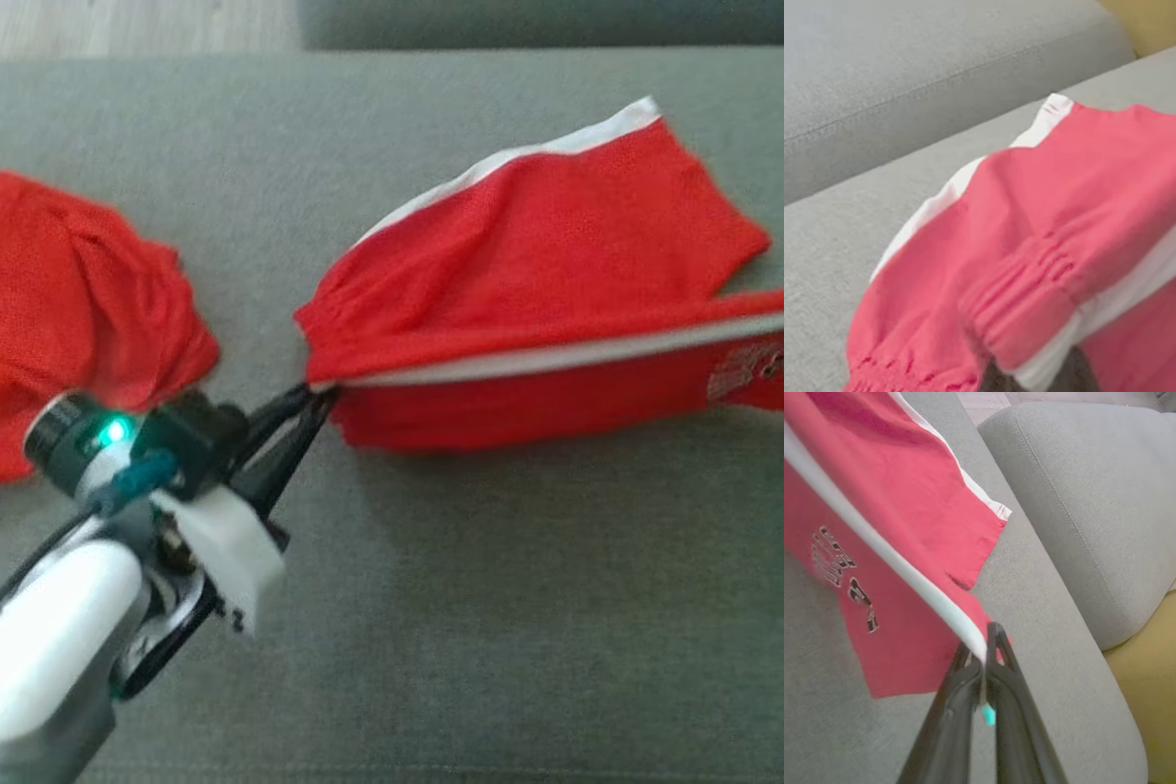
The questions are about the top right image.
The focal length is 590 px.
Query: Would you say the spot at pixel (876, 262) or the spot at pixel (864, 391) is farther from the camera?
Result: It's the spot at pixel (876, 262).
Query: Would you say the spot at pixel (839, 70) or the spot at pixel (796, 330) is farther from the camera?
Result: It's the spot at pixel (839, 70).
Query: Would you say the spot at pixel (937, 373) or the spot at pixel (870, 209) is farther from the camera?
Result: It's the spot at pixel (870, 209).
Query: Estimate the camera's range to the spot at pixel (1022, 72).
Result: Close to 68.0 centimetres.
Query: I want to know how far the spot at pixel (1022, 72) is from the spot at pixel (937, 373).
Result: My estimate is 53.9 centimetres.
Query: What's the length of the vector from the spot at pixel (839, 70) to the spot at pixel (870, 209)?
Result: It comes to 30.7 centimetres.
